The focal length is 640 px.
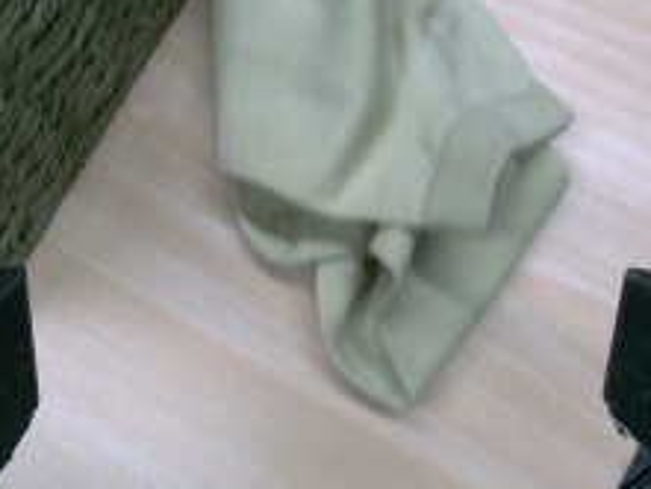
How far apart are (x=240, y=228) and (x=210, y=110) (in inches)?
1.66

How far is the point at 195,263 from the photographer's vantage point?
210 millimetres

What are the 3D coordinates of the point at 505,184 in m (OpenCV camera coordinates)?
(0.058, -0.020, 0.215)

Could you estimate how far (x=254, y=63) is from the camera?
21.6 centimetres

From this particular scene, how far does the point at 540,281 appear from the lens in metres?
0.213

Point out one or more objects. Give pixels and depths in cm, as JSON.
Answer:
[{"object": "pale green sock", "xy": [384, 151], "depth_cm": 21.6}]

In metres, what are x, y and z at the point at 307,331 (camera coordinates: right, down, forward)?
(-0.006, 0.028, 0.209)

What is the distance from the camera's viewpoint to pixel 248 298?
210 mm

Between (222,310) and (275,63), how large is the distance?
0.085 m

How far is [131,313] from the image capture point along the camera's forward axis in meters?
0.208

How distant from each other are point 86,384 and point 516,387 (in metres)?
0.139

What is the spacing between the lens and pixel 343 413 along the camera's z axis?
20.6 centimetres

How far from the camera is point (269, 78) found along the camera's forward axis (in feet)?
0.709

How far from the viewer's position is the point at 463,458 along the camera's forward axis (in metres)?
0.206

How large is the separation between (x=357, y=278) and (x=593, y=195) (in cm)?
8.1
